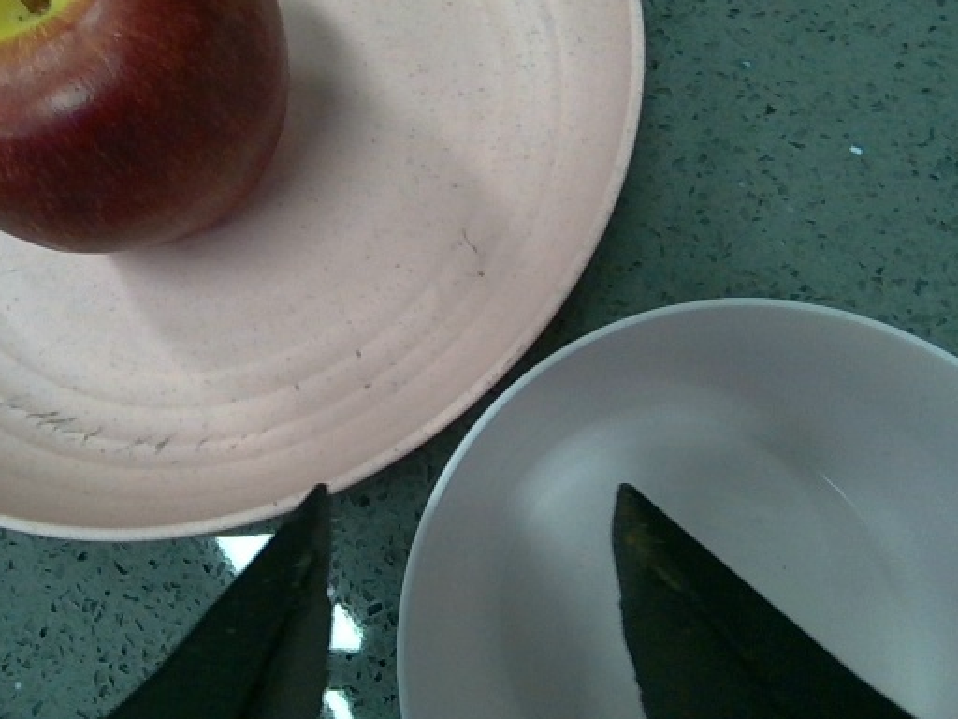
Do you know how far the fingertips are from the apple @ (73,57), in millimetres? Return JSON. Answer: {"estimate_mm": 94}
